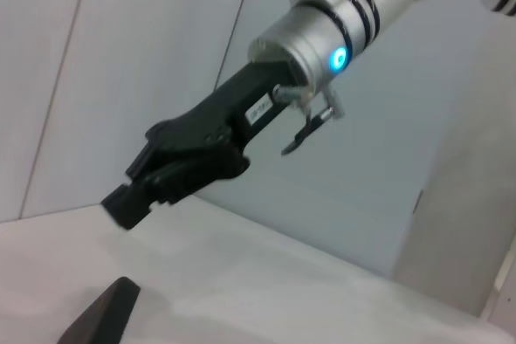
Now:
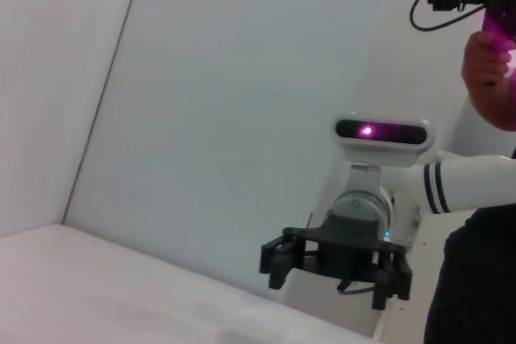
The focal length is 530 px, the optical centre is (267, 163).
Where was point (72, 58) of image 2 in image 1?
[197, 35]
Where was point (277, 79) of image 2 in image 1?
[391, 54]
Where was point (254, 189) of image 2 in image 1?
[363, 165]
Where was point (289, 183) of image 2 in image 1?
[399, 160]
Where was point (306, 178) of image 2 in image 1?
[417, 155]
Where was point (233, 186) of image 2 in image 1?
[342, 161]
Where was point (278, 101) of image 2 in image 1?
[391, 77]
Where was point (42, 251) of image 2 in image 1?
[167, 212]
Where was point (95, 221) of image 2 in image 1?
[211, 189]
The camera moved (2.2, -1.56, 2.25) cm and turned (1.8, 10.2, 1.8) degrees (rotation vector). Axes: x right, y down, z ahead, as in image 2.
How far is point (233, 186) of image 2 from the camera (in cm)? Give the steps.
Same point in image 1: (342, 161)
Lens distortion: small
Without the rotation = (342, 161) rotated by (-1.8, -10.2, -1.8) degrees = (247, 177)
Shift in x = 247 − 233 = 14 px
Pixels from centre = 247 − 267 = -20 px
Depth = (focal length × move right − pixels from centre × move ahead) / shift = (530 × 2.2 − (-20) × 2.25) / 14 = (1166 − (-45)) / 14 = 1211 / 14 = 86.5 cm
